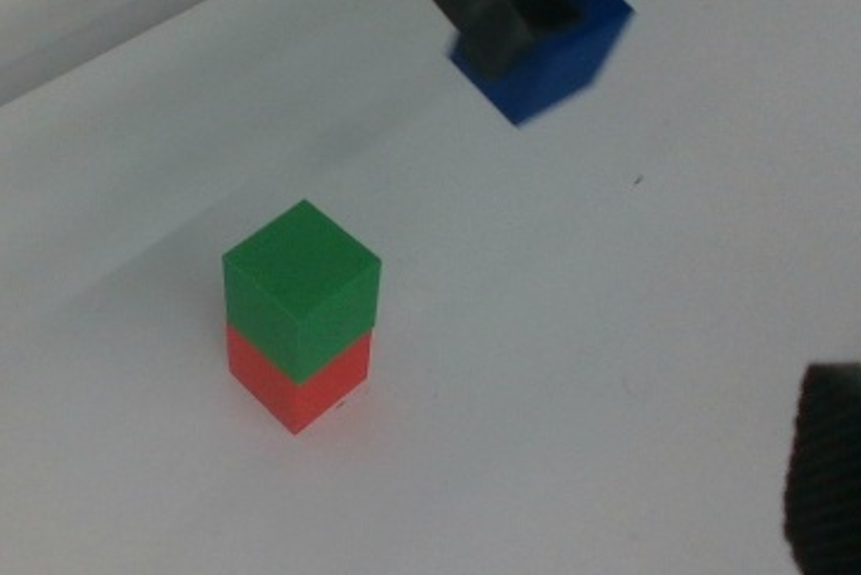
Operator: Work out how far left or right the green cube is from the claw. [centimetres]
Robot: Left by 0.8 cm.
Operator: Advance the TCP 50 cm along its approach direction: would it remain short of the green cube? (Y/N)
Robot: N.
